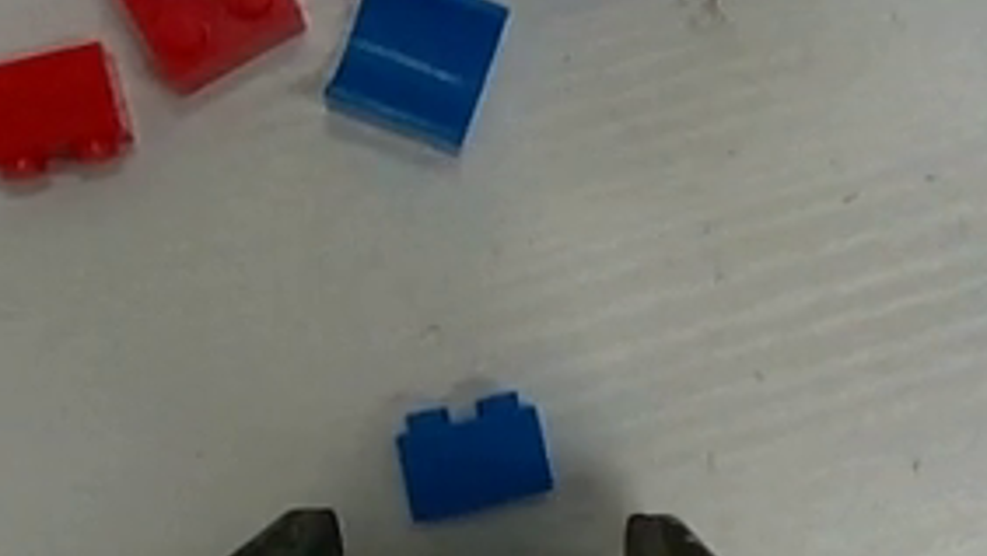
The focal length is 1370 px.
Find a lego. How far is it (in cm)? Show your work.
Position in the image: (481, 456)
Opposite edges: (399, 474), (545, 439)
Size in pixels = √((545 - 399)² + (474 - 439)²) = 150 px
True size ≈ 1.6 cm
Distance from the camera = focal length × true size / size in pixels = 1370 × 1.6 / 150 = 14.6 cm
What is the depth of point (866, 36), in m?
0.16
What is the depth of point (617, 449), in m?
0.16
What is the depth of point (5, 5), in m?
0.15
